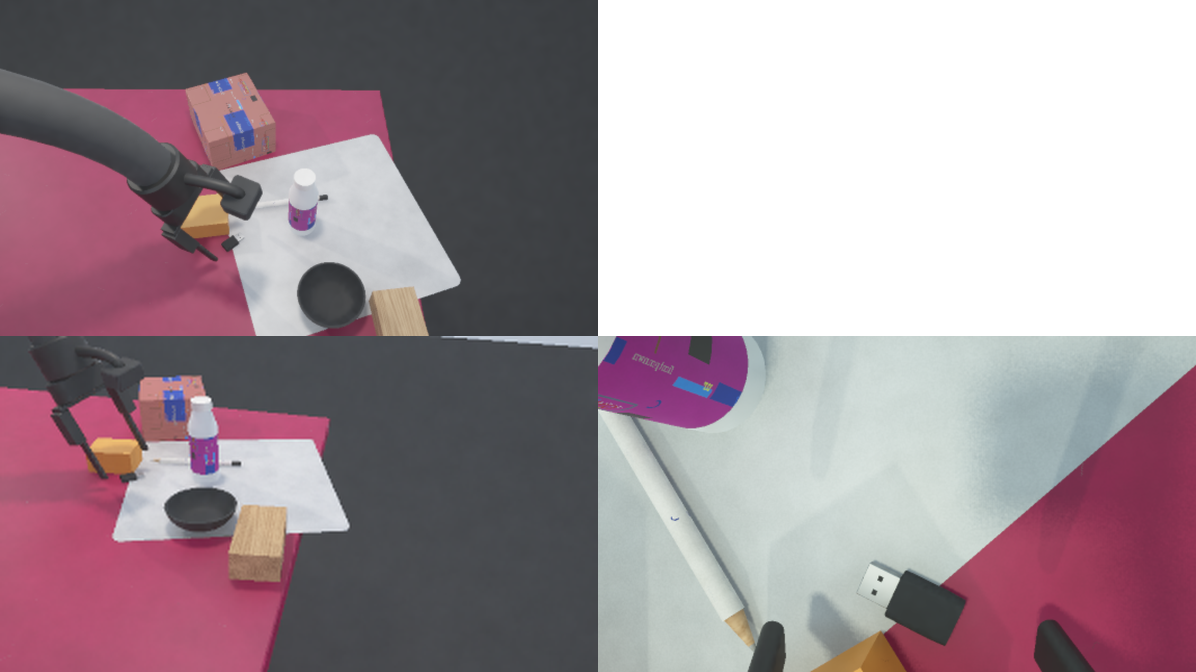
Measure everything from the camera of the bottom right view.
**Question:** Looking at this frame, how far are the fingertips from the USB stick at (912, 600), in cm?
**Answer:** 2 centimeters

